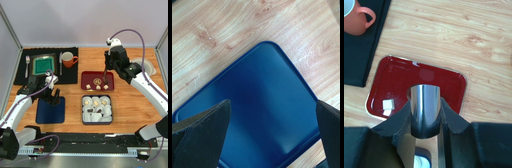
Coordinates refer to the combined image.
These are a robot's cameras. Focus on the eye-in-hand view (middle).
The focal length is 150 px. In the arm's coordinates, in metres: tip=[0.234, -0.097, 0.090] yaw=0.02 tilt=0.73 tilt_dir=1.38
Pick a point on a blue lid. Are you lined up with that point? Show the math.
Blue lid: pixel (263, 80)
Spot straight below the gripper: (263, 88)
Gap right in the image ≈ -0.001 m
Gap up in the image ≈ 0.013 m
Image right, in the arm's axes = (cos(yaw), sin(yaw)) = (cos(0.02), sin(0.02)) = (1.000, 0.020)
Image up, in the arm's axes = (-sin(yaw), cos(yaw)) = (-0.020, 1.000)
Move = gap right * image right + gap up * image up = -0.001 * (1.000, 0.020) + 0.013 * (-0.020, 1.000) = (-0.001, 0.013) m
Target = tip + move = (0.234, -0.097) + (-0.001, 0.013) = (0.233, -0.084) m
Length of the move = sqrt((-0.001)^2 + 0.013^2) = 0.013 m
Lined up (within 0.02 m)? 0.013 < 0.02, so yes
